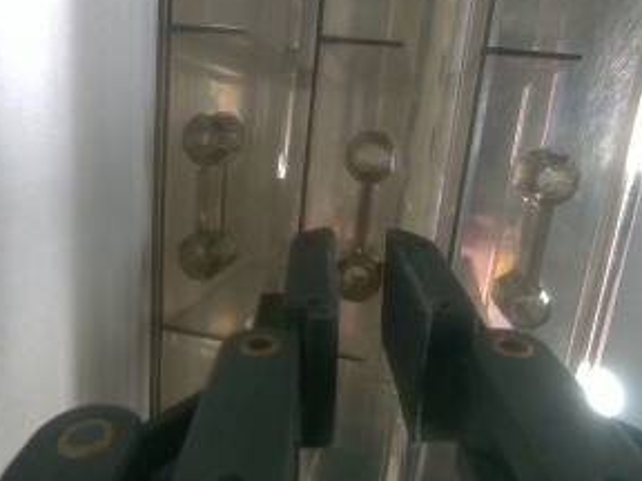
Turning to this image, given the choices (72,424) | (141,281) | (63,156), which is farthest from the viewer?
(141,281)

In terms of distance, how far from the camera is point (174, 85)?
0.356 ft

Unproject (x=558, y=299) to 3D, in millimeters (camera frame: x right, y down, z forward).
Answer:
(44, 11, 89)

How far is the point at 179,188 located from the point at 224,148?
0.016m

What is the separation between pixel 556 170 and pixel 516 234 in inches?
0.54

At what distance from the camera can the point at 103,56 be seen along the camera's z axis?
0.095 metres

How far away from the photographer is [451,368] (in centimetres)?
7.1

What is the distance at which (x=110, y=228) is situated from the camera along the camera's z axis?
0.343 feet

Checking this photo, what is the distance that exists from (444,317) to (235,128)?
0.209ft

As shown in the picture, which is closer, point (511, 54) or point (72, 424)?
point (72, 424)

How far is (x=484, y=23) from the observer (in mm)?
96

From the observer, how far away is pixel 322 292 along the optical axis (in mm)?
72

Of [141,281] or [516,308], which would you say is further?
[141,281]

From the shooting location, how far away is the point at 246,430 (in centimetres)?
5.1

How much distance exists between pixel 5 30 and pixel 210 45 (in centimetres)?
4.2

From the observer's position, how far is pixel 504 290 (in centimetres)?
8.9

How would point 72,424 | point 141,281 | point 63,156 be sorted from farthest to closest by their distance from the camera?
point 141,281
point 63,156
point 72,424

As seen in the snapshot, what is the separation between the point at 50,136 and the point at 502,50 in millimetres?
87

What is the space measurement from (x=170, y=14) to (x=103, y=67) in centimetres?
2.1

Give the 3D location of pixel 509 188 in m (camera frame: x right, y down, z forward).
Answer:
(0.034, -0.010, 0.089)

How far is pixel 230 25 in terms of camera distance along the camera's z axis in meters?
0.103

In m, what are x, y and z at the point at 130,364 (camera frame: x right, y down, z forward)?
(-0.047, 0.031, 0.120)
